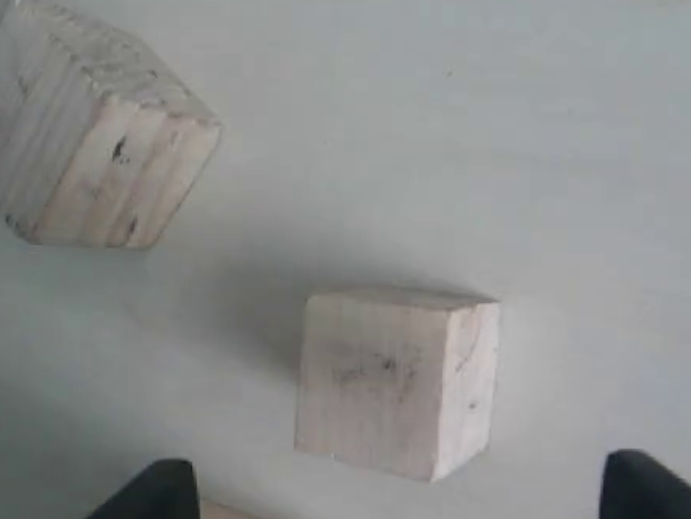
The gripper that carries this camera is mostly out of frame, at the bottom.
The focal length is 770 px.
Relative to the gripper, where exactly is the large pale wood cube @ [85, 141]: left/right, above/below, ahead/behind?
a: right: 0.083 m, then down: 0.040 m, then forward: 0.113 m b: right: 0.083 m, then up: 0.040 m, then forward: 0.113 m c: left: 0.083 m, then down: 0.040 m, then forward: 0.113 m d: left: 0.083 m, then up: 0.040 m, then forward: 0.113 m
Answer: d
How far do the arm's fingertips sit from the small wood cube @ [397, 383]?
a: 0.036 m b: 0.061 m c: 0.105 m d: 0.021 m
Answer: b
